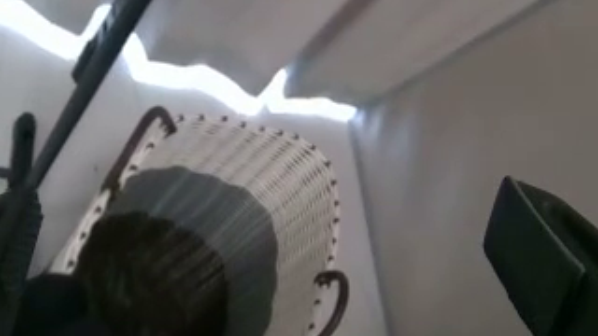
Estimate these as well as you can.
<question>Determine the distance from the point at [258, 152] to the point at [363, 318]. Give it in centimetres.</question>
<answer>65.5cm</answer>
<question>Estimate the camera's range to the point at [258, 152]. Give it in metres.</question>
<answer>0.928m</answer>
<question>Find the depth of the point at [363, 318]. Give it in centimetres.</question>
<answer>142.3cm</answer>
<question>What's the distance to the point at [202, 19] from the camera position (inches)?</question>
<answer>49.5in</answer>
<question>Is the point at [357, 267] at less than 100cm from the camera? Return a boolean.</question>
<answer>False</answer>
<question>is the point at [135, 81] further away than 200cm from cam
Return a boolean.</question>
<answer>False</answer>
